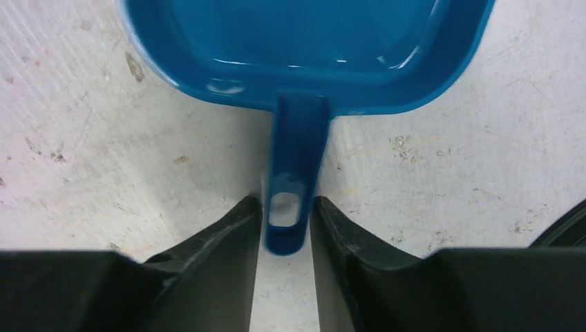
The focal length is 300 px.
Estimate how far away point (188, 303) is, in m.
0.05
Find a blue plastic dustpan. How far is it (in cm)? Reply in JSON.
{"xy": [310, 60], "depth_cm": 11.8}
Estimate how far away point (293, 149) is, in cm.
11.9
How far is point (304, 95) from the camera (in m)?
0.11
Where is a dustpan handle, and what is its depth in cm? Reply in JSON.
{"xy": [302, 117], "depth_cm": 11.1}
